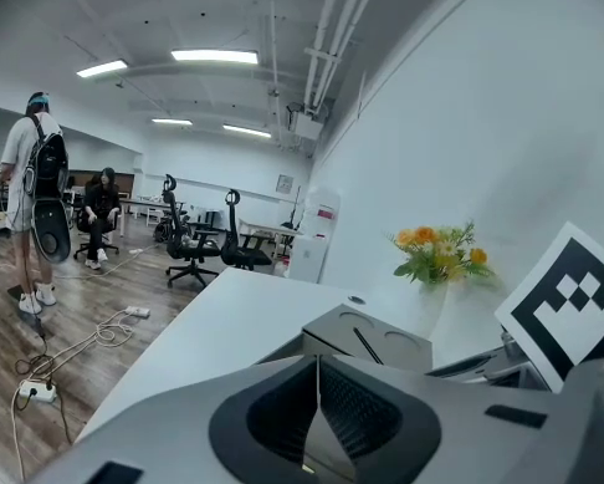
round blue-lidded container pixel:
round blue-lidded container not visible
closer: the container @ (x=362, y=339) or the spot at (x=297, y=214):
container @ (x=362, y=339)
